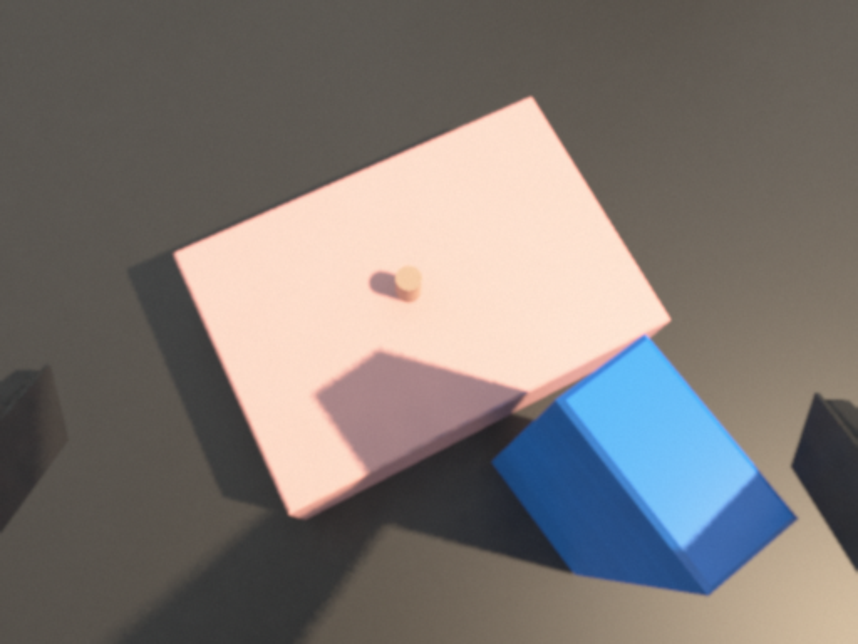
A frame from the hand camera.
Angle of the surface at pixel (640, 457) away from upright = 90 degrees
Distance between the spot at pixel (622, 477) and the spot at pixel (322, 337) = 6.9 cm
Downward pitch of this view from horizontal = 73 degrees
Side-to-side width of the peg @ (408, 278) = 0.5 cm
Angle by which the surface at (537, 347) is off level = 0 degrees
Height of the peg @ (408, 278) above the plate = 0.7 cm
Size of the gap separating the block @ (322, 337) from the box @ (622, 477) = 0.5 cm
